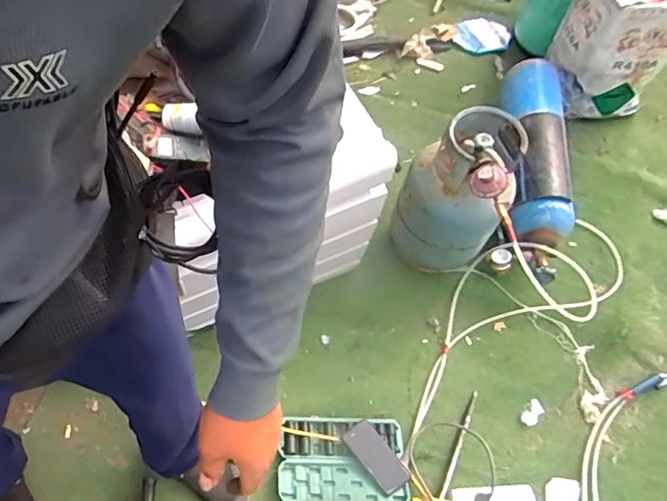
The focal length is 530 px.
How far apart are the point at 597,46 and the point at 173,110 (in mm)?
1485

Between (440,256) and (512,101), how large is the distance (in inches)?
26.91

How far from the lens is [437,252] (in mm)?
1438

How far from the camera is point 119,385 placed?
2.142ft

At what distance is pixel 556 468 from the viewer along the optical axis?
52.32 inches

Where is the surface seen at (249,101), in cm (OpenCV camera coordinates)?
(-5.2, -8.5, 32.0)

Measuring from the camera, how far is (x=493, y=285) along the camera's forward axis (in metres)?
1.591

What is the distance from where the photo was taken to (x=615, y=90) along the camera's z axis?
6.321 ft

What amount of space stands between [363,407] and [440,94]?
1.181m

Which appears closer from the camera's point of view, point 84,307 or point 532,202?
point 84,307

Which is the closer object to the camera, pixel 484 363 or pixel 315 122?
pixel 315 122

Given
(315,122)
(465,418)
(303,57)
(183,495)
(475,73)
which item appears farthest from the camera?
(475,73)

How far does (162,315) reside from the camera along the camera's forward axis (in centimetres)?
61.6

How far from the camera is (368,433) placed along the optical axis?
1.274m

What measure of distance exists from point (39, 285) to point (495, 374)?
1.297m

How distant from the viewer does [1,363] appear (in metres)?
0.381

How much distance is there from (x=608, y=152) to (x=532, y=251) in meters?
0.650

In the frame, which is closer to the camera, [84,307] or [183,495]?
[84,307]

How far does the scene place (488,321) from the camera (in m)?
1.534

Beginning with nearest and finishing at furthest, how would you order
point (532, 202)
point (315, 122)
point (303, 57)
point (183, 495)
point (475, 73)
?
1. point (303, 57)
2. point (315, 122)
3. point (183, 495)
4. point (532, 202)
5. point (475, 73)

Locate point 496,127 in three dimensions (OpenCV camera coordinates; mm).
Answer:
(353, -265, 1323)

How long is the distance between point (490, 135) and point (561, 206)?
36.8 cm

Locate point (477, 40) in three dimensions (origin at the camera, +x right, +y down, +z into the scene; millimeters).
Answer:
(511, -766, 2225)
